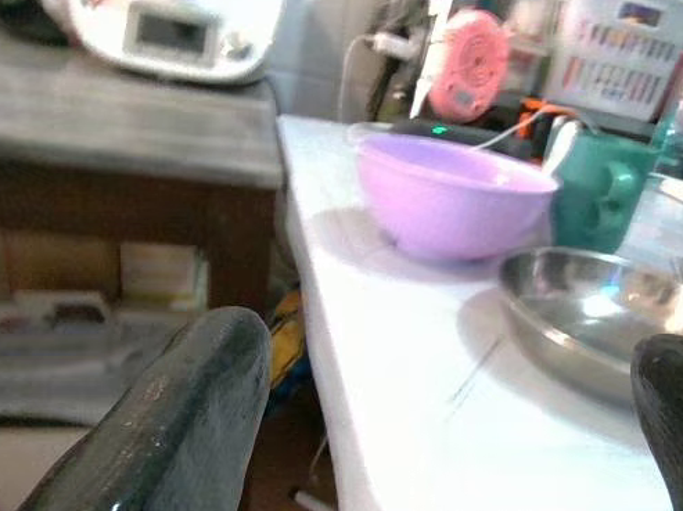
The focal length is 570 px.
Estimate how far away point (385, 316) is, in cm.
31.1
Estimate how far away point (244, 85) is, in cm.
90.9
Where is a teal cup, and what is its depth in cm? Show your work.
Pixel: (604, 172)
Opposite edges: (558, 176), (635, 208)
Apparent size = √((635 − 558)² + (208 − 176)²) = 83 px
Real size ≈ 6.2 cm
Distance = focal length × real size ÷ apparent size = 570 × 6.2 ÷ 83 = 42.6 cm
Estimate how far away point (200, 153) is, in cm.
53.4
